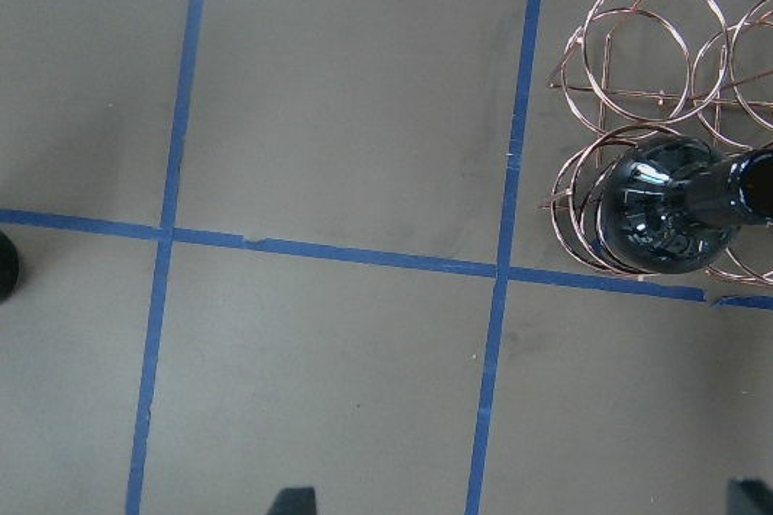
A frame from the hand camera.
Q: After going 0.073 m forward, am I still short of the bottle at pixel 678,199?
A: yes
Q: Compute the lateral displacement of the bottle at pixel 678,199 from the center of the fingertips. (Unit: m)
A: About 0.086 m to the right.
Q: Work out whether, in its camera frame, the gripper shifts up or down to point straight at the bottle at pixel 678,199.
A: Up.
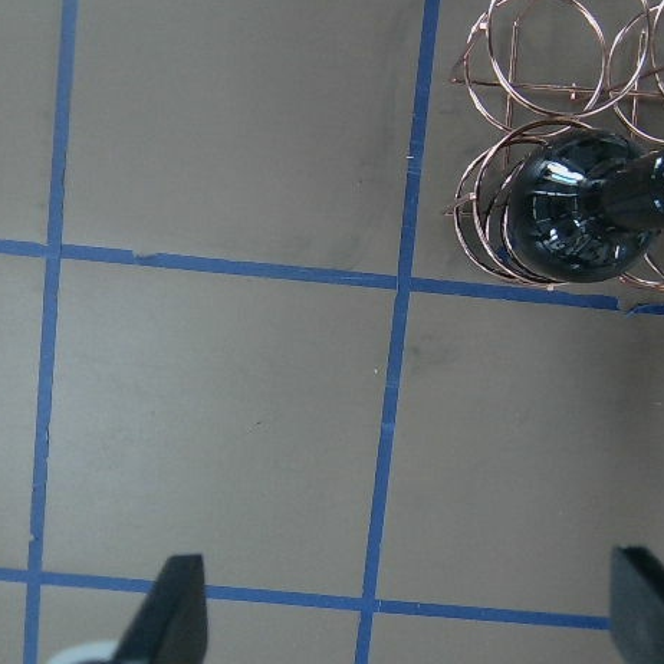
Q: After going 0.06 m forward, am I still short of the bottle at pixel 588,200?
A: yes
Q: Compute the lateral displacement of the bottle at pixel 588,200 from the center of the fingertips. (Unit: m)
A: About 0.087 m to the right.
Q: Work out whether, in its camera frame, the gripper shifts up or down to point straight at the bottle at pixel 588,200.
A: Up.
